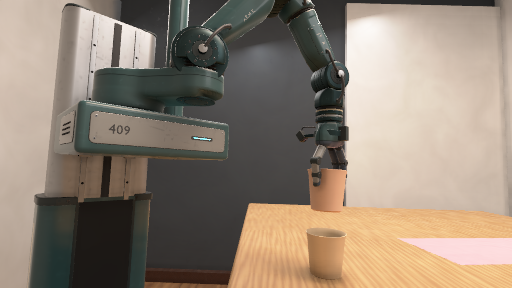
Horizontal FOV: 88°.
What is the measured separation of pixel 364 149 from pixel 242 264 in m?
1.928

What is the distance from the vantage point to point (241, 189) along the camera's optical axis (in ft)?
7.564

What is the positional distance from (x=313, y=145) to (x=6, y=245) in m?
2.152

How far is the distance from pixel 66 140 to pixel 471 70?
2954 mm

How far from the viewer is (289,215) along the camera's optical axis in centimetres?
125.5

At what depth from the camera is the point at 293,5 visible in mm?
553

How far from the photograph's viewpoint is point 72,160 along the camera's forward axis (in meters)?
0.554

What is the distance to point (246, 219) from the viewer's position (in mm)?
1136

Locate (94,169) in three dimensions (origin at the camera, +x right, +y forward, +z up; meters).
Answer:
(-0.351, 0.581, -0.055)

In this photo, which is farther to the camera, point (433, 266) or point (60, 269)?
point (433, 266)

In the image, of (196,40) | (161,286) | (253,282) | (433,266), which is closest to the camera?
(196,40)

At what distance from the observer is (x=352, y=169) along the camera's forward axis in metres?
2.261

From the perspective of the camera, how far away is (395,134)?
2282mm

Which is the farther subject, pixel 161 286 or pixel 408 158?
pixel 408 158

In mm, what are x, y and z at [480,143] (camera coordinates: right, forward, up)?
(1908, 2269, 4)

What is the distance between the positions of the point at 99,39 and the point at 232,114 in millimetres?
1769

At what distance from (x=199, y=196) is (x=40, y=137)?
1.181m

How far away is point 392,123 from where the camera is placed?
2.290 m

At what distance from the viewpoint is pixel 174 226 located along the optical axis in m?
2.285

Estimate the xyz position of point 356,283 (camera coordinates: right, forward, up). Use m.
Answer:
(0.200, 0.533, -0.278)

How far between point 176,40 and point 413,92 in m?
2.397

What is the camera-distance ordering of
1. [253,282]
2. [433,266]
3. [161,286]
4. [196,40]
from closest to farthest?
[196,40]
[253,282]
[433,266]
[161,286]

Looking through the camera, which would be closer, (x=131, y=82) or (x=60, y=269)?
(x=131, y=82)
